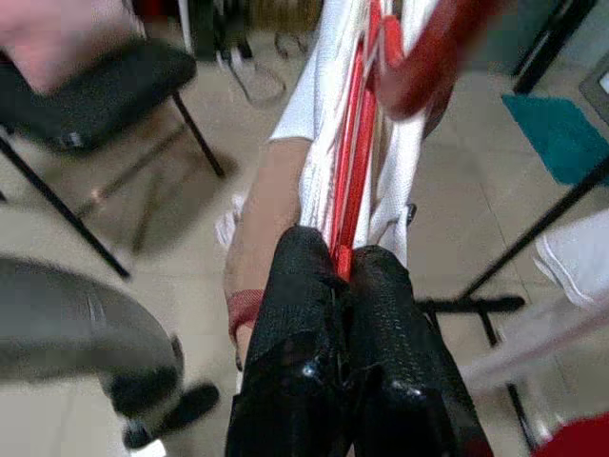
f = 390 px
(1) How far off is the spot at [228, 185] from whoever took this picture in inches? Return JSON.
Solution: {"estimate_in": 44.8}
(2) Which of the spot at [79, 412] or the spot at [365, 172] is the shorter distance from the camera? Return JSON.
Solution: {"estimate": "spot at [365, 172]"}
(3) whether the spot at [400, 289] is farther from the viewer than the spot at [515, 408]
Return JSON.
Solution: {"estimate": false}
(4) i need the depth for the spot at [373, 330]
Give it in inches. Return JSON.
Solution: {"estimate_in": 2.5}
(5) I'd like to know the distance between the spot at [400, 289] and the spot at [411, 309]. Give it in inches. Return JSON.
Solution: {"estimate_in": 0.2}
